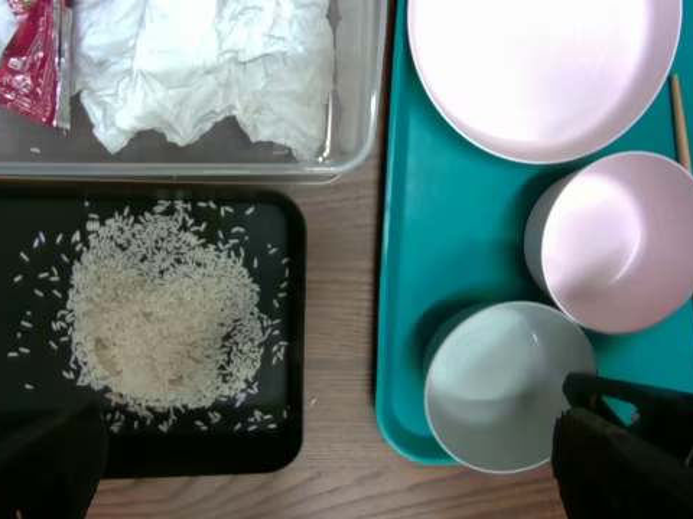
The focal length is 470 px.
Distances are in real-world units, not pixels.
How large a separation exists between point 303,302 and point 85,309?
14.8 centimetres

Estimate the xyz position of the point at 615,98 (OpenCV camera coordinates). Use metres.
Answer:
(0.191, -0.114, 0.336)

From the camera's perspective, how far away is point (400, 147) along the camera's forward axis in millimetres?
326

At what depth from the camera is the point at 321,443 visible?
35.4cm

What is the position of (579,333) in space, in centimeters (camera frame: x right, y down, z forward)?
(16.0, 5.1, 32.6)

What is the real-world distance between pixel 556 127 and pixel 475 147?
0.060 m

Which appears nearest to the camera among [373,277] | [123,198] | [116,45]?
[116,45]

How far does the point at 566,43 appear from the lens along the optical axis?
33.1cm

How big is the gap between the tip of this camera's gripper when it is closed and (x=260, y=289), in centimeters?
24.0

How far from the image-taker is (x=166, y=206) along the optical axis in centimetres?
31.0

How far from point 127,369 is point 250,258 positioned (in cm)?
11.6

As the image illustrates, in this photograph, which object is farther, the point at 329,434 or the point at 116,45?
the point at 329,434

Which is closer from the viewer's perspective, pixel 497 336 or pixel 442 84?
pixel 442 84

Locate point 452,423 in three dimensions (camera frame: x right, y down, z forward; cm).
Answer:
(7.8, 12.1, 34.8)

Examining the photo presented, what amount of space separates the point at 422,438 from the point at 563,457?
0.938ft

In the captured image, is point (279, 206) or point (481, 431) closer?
point (279, 206)

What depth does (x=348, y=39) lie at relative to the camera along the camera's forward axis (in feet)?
1.004

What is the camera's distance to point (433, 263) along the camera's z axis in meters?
0.343

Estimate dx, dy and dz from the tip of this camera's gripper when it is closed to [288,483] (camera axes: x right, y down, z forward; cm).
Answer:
(-4.1, 13.7, 26.0)

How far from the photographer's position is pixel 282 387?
1.119 ft

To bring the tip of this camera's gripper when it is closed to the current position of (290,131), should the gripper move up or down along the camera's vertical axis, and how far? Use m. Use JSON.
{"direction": "up", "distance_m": 0.115}

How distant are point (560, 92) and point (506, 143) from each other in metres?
0.054

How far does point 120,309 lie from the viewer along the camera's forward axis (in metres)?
0.315

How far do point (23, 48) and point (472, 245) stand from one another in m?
0.301

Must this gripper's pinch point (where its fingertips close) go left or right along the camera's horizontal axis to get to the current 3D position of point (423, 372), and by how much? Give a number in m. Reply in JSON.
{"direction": "right", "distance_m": 0.060}

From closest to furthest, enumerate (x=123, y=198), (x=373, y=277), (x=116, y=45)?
(x=116, y=45) < (x=123, y=198) < (x=373, y=277)

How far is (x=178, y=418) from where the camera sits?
0.333m
